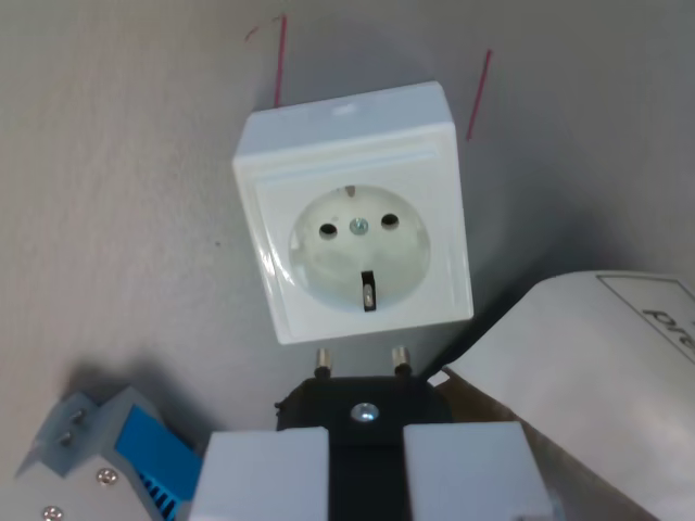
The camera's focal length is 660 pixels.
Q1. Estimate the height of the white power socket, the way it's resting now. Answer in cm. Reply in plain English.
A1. It's 5.2 centimetres tall.

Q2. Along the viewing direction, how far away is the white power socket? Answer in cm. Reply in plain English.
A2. Approximately 19.3 centimetres.

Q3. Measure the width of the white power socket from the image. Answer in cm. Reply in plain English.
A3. Close to 5.9 centimetres.

